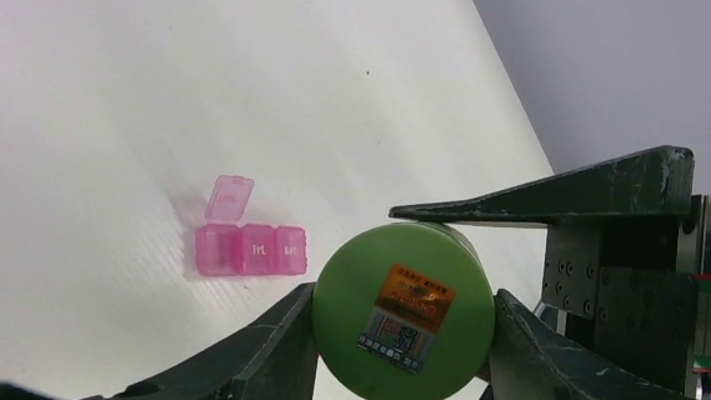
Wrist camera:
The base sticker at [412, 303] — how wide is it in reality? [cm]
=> 1.7 cm
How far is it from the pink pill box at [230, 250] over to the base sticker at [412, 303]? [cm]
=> 27.7 cm
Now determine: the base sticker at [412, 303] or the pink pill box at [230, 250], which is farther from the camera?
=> the pink pill box
